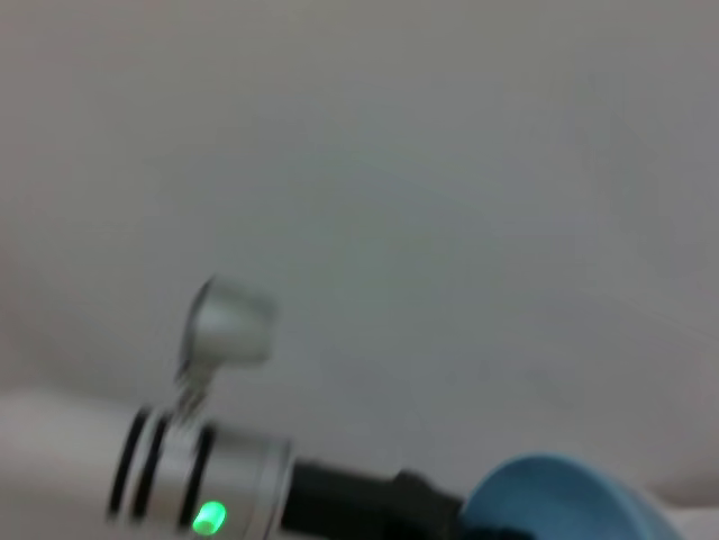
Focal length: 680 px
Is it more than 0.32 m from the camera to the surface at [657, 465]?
yes
